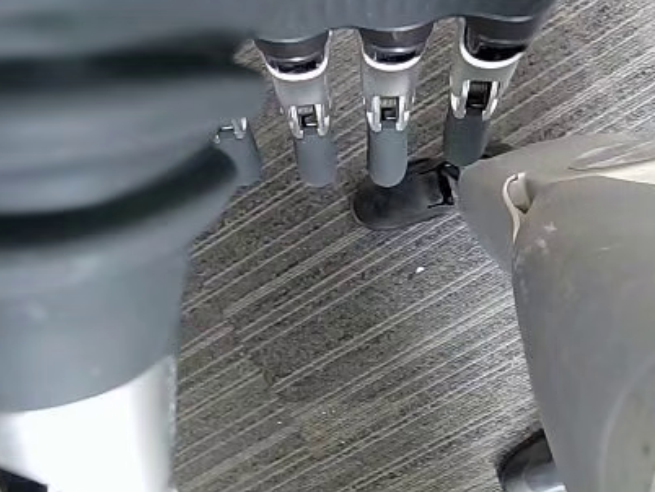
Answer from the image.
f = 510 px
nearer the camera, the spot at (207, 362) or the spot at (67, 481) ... spot at (67, 481)
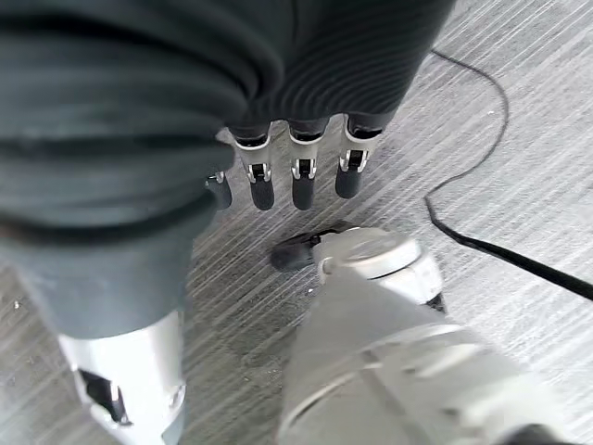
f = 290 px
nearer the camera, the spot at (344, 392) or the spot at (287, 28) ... spot at (287, 28)
